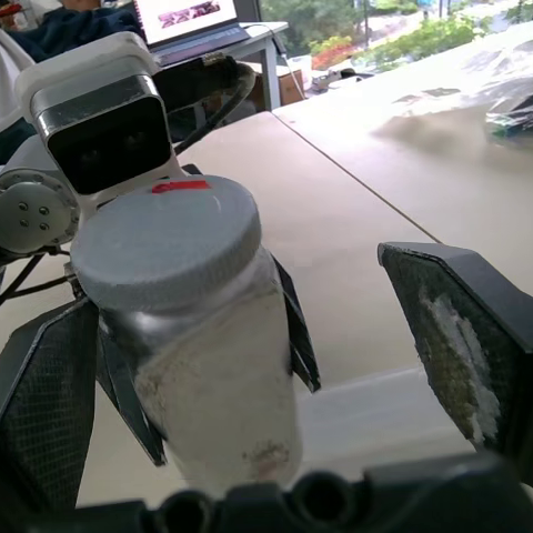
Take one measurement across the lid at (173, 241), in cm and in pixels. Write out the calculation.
Physical span ≈ 4.1 cm
Edges: (77, 274), (258, 214)
Span in the image = √((258 - 77)² + (274 - 214)²) = 191 px
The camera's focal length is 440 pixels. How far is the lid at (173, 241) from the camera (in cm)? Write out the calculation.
Distance from the camera = focal length × physical span / span in the image = 440 × 4.1 / 191 = 9.4 cm
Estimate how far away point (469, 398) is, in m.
0.070
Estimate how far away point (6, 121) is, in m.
0.989
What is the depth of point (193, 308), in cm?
8.9
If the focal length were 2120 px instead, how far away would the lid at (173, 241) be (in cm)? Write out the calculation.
Distance from the camera = focal length × physical span / span in the image = 2120 × 4.1 / 191 = 45.5 cm
